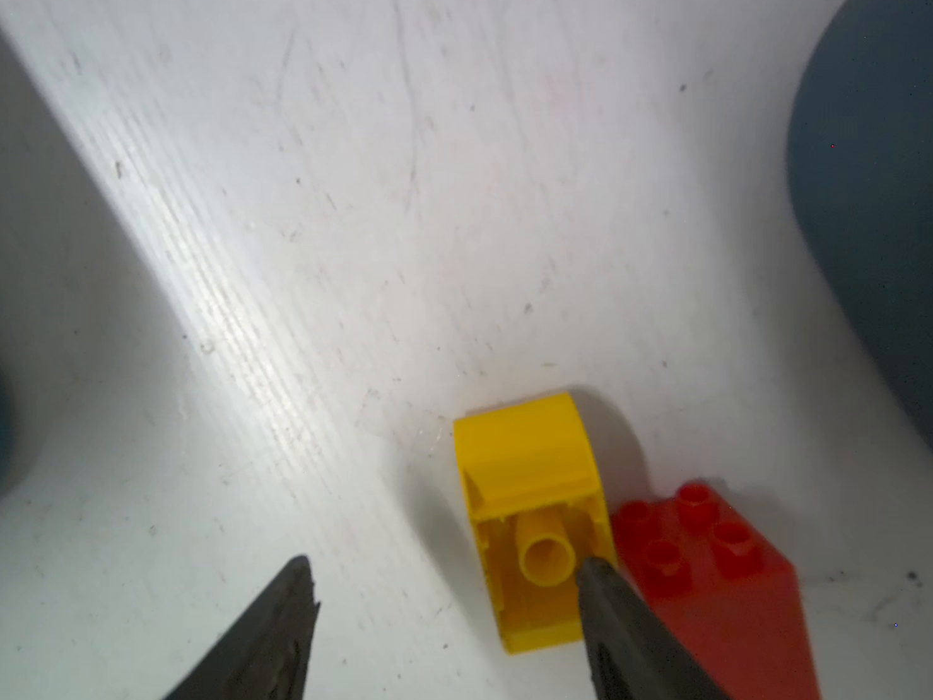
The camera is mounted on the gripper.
- Suppose the camera were aimed squarely at the yellow lego @ column 528, row 472. Which way, right or left, should it pan to center the red lego @ column 718, row 585?
- right
- Would a gripper starting at the right edge of the image have less or more risk of hitting the red lego @ column 718, row 585 than one at the left edge?
- more
